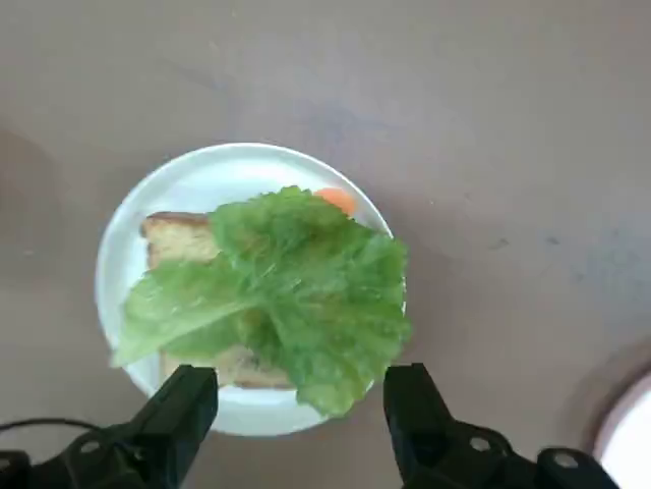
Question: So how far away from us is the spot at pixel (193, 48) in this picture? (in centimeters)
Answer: 22.4 cm

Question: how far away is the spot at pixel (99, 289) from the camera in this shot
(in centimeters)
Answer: 23.4 cm

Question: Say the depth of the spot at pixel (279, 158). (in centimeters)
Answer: 22.5 cm

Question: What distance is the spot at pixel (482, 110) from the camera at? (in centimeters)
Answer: 23.1 cm

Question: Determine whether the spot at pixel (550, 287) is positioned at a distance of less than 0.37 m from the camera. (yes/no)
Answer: yes

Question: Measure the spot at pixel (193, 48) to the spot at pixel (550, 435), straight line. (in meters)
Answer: 0.347 m

